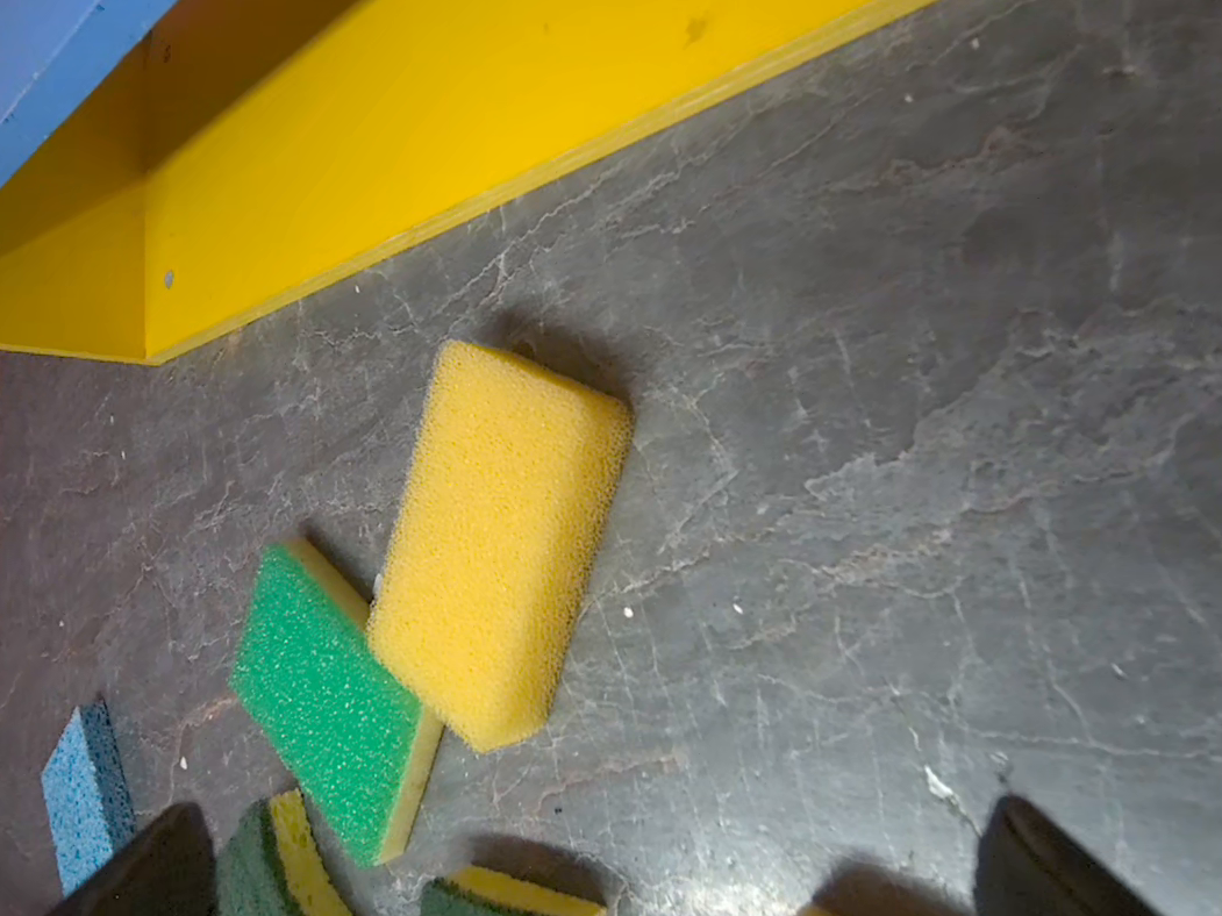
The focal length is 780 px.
- max dimension of the yellow sponge at pixel column 523, row 442: 113 millimetres
- shallower of the bright green sponge at pixel column 354, row 732 and the yellow sponge at pixel column 523, row 442: the yellow sponge
